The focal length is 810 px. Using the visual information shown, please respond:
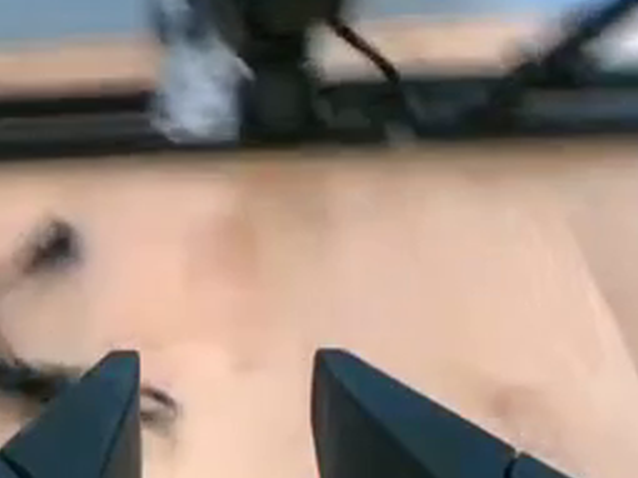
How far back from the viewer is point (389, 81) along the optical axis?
0.612m

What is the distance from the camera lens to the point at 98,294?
472 mm

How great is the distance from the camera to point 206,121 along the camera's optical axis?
57.5 centimetres

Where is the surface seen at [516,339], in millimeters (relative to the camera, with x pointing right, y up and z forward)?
(101, -53, 462)

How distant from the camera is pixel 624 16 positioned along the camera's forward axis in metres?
0.553

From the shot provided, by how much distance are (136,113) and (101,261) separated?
0.467 ft

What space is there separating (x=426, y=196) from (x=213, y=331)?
17.6cm

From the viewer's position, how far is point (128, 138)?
567mm

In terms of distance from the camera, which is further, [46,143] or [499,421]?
[46,143]

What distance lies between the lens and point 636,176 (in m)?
0.569

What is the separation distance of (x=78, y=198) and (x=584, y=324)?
0.317 metres

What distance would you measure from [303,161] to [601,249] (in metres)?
0.191

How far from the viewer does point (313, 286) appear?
48.4 centimetres

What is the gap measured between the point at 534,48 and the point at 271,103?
0.174m

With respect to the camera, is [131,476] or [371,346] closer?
[131,476]

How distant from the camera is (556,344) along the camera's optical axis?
461 millimetres

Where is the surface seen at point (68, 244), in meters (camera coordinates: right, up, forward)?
(-0.157, -0.003, 0.489)

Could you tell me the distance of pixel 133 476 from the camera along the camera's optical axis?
3.49 inches

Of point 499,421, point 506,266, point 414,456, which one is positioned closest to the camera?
point 414,456

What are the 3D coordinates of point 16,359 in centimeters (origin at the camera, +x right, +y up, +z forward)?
(-16.4, -6.6, 41.8)

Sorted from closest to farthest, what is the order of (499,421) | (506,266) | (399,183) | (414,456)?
(414,456)
(499,421)
(506,266)
(399,183)

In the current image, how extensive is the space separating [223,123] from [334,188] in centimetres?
9.3

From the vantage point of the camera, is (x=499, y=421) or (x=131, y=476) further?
(x=499, y=421)
